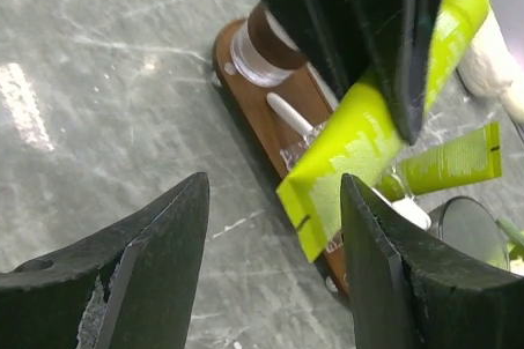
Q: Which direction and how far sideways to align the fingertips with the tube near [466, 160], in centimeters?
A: Right 13.9 cm.
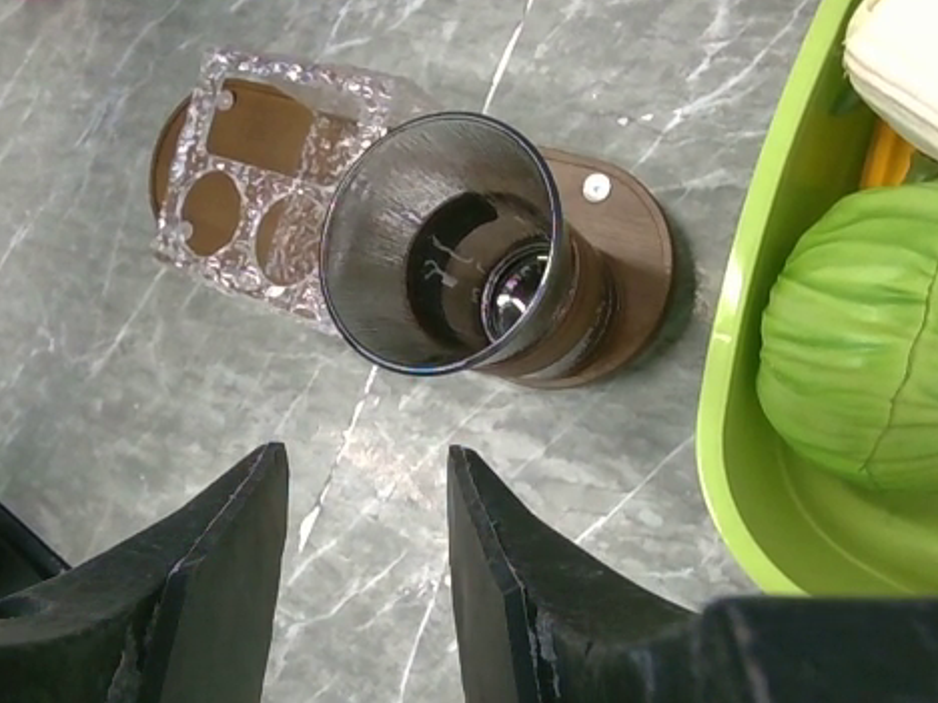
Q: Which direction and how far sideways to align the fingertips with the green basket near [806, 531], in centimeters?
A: Right 14.9 cm.
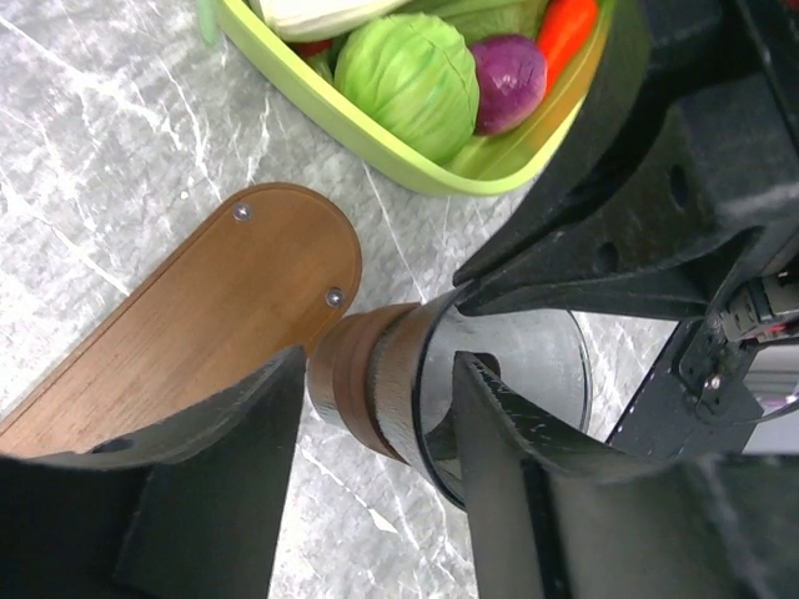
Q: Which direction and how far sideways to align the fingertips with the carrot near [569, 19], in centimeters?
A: Right 14.1 cm.
